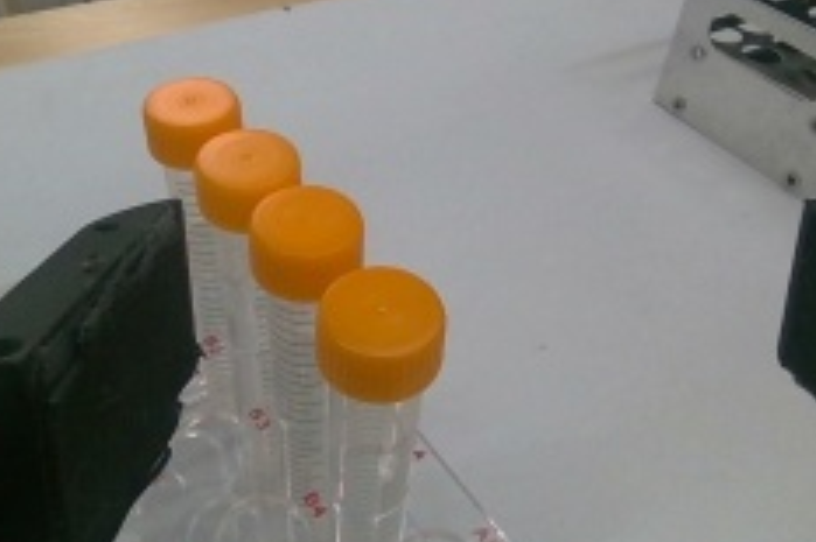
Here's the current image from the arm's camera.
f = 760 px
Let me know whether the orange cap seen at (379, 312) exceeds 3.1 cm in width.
no

